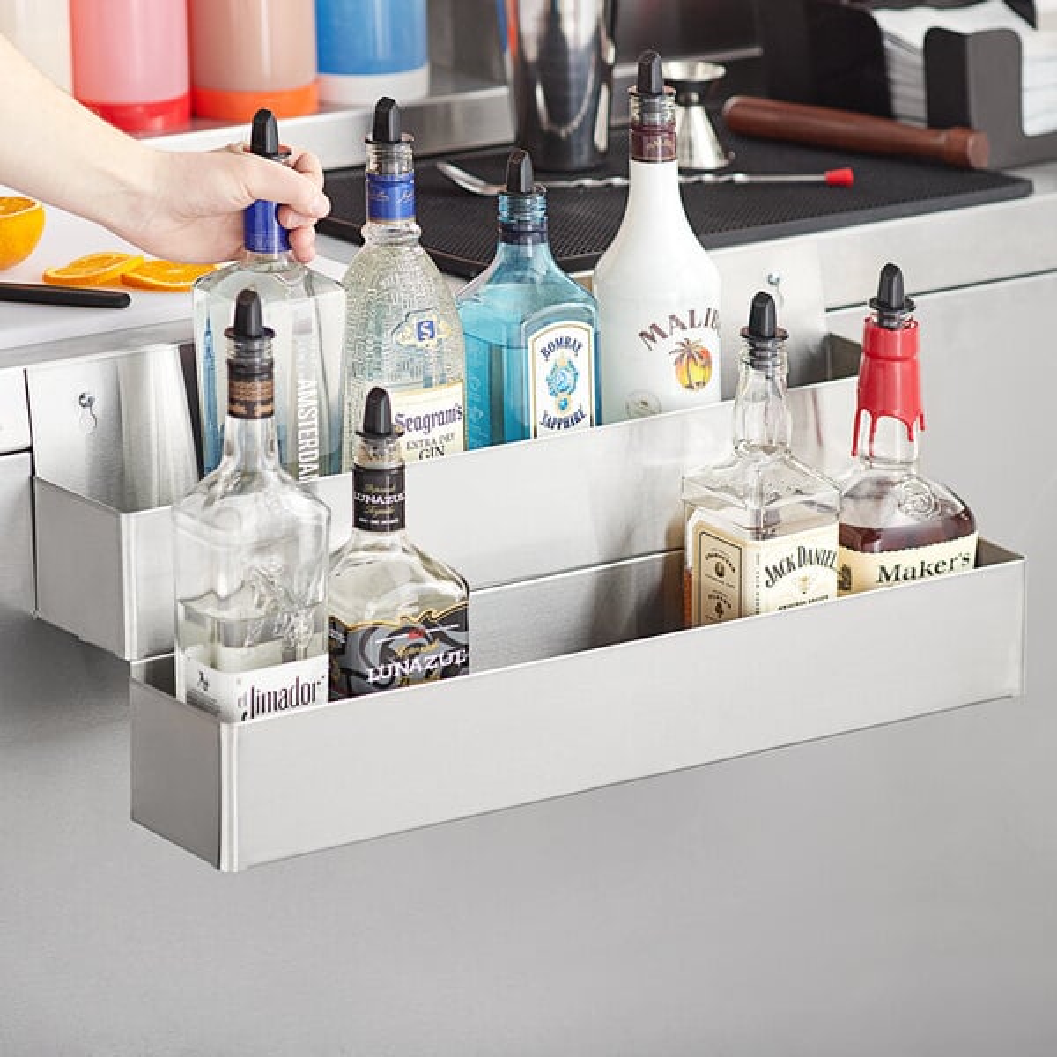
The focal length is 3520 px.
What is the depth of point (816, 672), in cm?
211.6
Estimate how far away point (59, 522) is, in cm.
210.8
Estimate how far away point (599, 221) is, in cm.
250.6
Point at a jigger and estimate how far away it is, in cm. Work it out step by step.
Pixel: (694, 113)
Opposite edges: (687, 59), (702, 168)
Apparent size = √((702 − 687)² + (168 − 59)²) = 110 px
Physical size ≈ 8.3 cm
Distance = focal length × physical size / apparent size = 3520 × 8.3 / 110 = 265.6 cm
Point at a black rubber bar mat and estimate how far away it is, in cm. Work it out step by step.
Pixel: (705, 205)
Opposite edges: (319, 226), (1027, 184)
Apparent size = √((1027 − 319)² + (226 − 184)²) = 709 px
Physical size ≈ 51.0 cm
Distance = focal length × physical size / apparent size = 3520 × 51.0 / 709 = 253.2 cm
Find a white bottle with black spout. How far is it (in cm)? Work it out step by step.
Pixel: (657, 277)
Opposite edges: (650, 51), (657, 411)
Apparent size = √((657 − 650)² + (411 − 51)²) = 360 px
Physical size ≈ 22.3 cm
Distance = focal length × physical size / apparent size = 3520 × 22.3 / 360 = 218.0 cm
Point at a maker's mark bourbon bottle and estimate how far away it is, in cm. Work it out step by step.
Pixel: (888, 465)
Opposite edges: (885, 265), (902, 582)
Apparent size = √((902 − 885)² + (582 − 265)²) = 317 px
Physical size ≈ 19.5 cm
Distance = focal length × physical size / apparent size = 3520 × 19.5 / 317 = 216.5 cm
